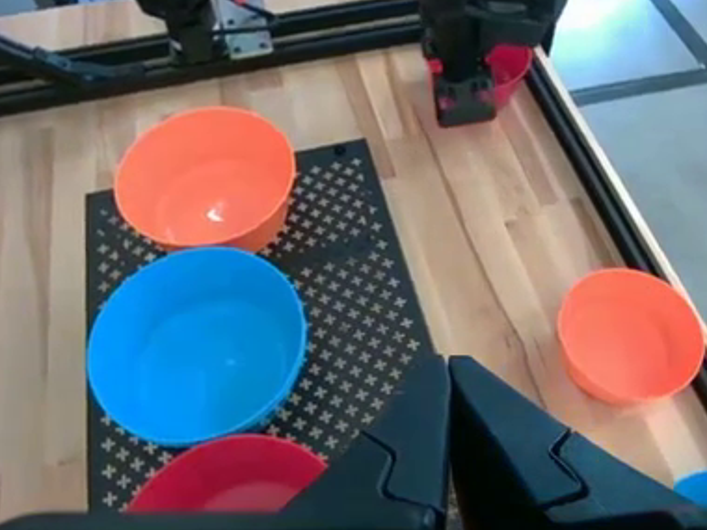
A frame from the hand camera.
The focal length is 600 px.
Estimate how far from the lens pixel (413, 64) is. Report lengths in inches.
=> Estimated at 29 in.
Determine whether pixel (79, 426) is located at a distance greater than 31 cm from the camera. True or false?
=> true
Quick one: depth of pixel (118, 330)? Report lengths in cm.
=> Looks like 36 cm.
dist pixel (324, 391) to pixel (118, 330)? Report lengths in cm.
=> Somewhere around 13 cm.
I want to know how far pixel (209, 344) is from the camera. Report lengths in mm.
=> Roughly 382 mm.
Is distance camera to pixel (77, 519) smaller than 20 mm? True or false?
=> false
